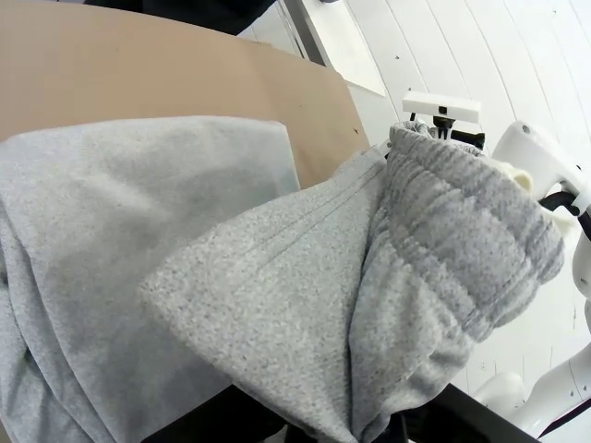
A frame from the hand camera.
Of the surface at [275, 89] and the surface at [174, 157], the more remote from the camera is the surface at [275, 89].
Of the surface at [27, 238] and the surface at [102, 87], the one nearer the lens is the surface at [27, 238].
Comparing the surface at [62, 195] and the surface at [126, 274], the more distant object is the surface at [126, 274].
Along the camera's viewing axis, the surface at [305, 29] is 0.707 m out.
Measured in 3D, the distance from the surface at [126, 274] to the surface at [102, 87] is 0.131 m.
